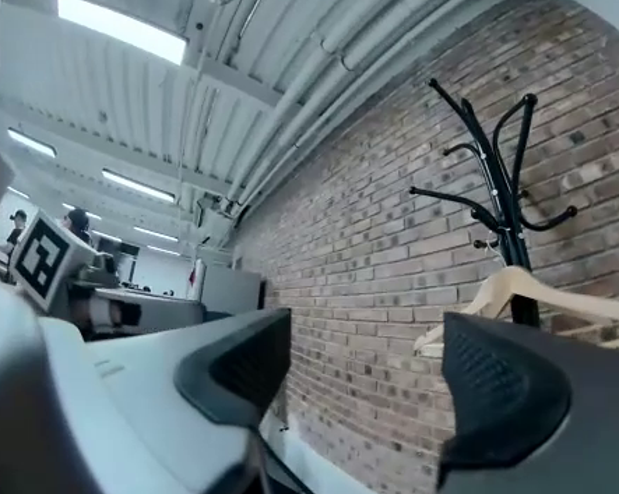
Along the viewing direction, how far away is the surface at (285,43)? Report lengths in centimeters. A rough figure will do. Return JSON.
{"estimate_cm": 113}
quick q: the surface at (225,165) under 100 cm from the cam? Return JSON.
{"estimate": false}
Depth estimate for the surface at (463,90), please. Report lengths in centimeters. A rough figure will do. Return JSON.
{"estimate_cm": 55}
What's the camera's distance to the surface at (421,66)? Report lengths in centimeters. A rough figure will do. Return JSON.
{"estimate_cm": 76}
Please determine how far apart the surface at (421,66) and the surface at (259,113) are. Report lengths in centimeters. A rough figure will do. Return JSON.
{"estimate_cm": 155}
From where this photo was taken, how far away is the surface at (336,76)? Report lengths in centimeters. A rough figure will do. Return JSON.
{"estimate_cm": 100}
